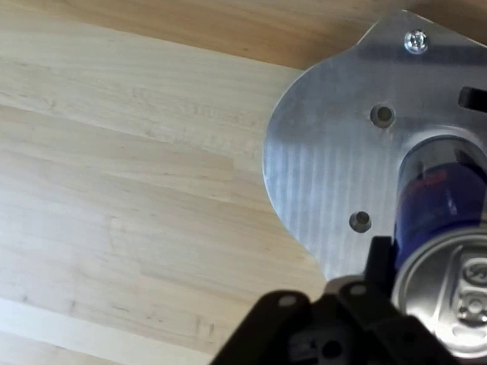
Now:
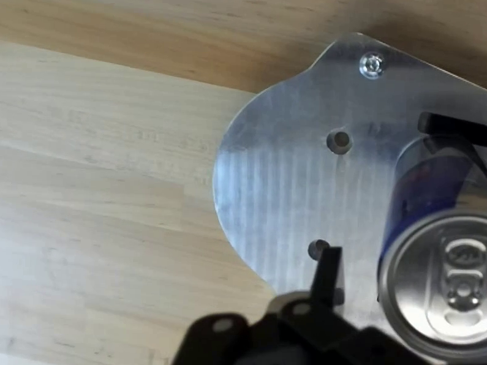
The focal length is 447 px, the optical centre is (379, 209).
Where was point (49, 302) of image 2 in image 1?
[108, 267]
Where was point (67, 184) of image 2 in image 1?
[128, 157]
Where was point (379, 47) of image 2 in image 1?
[423, 23]
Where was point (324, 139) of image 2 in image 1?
[368, 114]
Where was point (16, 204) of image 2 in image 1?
[82, 175]
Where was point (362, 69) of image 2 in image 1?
[407, 44]
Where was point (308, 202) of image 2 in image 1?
[351, 174]
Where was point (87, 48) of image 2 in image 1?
[150, 29]
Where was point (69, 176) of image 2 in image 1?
[130, 149]
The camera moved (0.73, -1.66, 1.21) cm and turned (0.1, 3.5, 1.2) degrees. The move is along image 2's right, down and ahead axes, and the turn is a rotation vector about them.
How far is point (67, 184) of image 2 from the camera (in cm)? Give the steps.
Match in image 1: (128, 157)
Lens distortion: small
With the camera's turn undone = (128, 157) rotated by (-0.1, -3.5, -1.2) degrees = (90, 162)
Disparity in x = 90 - 67 = 23 px
Pixels from centre = 90 - 379 = -289 px
Depth = (focal length × move right - pixels from centre × move ahead) / disparity = (447 × 0.73 - (-289) × 1.21) / 23 = (326.31 - (-349.69)) / 23 = 676 / 23 = 29.4 cm
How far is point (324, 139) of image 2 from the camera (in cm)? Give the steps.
Match in image 1: (368, 114)
Lens distortion: small
With the camera's turn undone = (368, 114) rotated by (-0.1, -3.5, -1.2) degrees = (339, 115)
Disparity in y = 115 - 139 = -24 px
Pixels from centre = 115 - 209 = -94 px
Depth = (focal length × move down - pixels from centre × move ahead) / disparity = (447 × (-1.66) - (-94) × 1.21) / (-24) = (-742.02 - (-113.74)) / (-24) = -628.28 / (-24) = 26.2 cm
